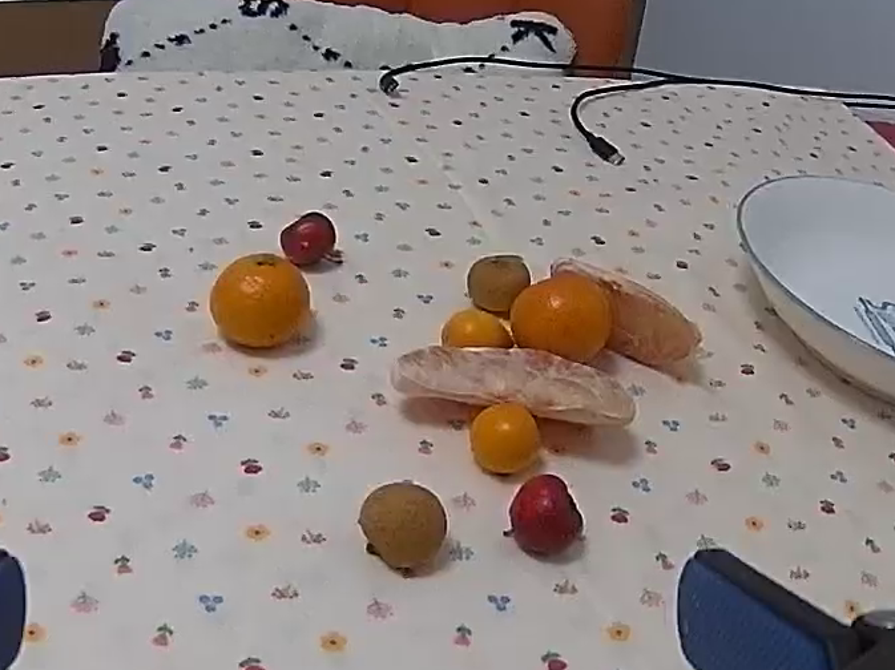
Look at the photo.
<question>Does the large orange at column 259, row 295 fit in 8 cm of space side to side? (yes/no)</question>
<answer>Yes</answer>
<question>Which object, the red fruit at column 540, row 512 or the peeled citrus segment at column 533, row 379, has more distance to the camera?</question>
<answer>The peeled citrus segment</answer>
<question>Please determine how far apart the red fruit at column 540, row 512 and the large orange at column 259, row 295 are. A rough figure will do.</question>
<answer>~14 cm</answer>
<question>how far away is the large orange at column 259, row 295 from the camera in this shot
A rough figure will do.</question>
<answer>~39 cm</answer>
